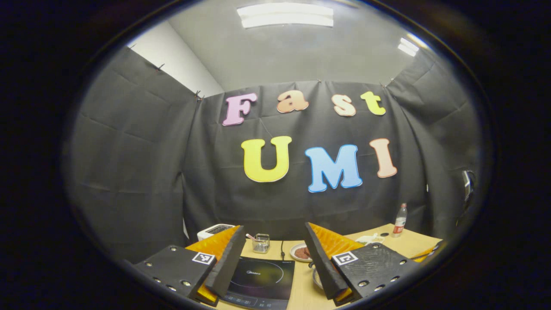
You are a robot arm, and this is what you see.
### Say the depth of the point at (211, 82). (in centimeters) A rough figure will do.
The depth is 191 centimeters.

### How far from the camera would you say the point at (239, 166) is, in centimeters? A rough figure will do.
92 centimeters from the camera.

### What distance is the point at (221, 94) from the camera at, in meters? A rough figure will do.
1.16 meters from the camera.

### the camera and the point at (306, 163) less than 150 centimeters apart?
yes

